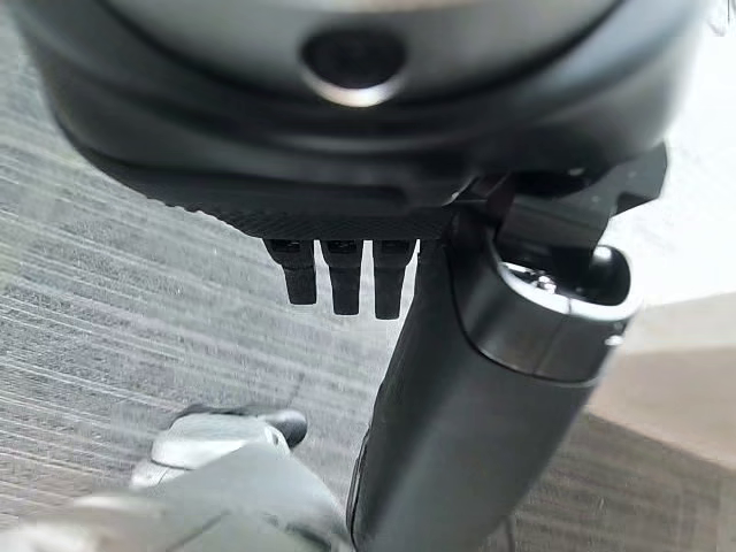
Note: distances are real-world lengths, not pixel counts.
- pixel x=119, y=51 to pixel x=292, y=336 dist: 59 cm
- viewer distance to pixel x=534, y=289: 7 cm
- pixel x=119, y=51 z distance from camera: 4 cm
